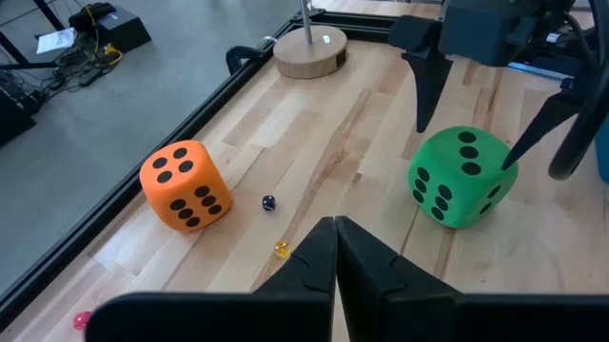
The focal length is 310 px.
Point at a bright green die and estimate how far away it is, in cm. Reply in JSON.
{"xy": [460, 183], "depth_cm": 28.5}
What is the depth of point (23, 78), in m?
2.63
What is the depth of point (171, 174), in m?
0.34
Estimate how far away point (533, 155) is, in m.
0.38
